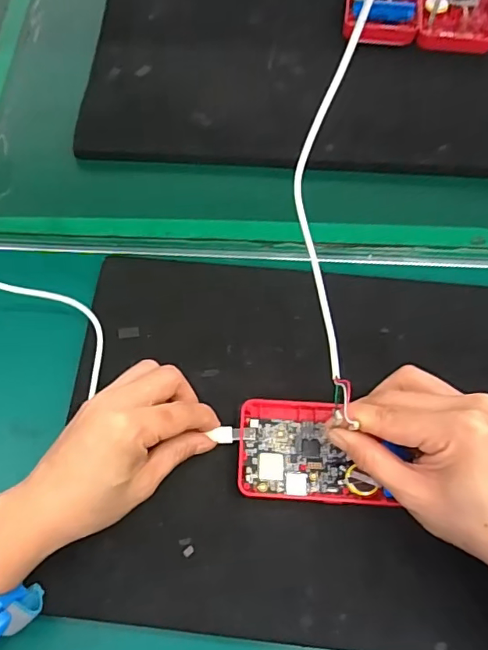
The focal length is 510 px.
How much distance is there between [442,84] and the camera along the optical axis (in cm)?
46.8

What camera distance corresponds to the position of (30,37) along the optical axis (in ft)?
1.631

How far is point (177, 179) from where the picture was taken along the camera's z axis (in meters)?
0.432

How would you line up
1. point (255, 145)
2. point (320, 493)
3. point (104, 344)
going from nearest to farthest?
point (320, 493), point (104, 344), point (255, 145)

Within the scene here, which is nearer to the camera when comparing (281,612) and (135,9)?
(281,612)

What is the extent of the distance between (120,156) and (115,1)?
18.2cm

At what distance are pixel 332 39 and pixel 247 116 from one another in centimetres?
11.4

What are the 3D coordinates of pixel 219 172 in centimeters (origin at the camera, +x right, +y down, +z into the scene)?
(-2.2, -12.0, 43.1)

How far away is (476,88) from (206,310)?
11.69 inches

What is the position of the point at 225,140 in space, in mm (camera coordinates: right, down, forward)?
(-17, -144, 430)

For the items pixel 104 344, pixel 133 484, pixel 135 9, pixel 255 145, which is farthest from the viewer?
pixel 135 9

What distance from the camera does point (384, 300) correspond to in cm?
38.1

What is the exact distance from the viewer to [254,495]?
0.996 feet

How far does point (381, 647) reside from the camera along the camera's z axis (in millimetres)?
278

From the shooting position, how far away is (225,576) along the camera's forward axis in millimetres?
290

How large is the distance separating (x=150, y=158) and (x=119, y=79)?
78mm

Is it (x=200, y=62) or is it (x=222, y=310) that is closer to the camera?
(x=222, y=310)

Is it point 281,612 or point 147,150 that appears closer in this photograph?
point 281,612

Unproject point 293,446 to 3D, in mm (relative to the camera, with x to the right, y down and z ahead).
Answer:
(31, 79, 321)

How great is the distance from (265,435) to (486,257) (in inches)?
8.78

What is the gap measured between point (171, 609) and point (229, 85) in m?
0.402

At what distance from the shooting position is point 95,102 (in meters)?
0.440

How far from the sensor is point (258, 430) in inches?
12.76
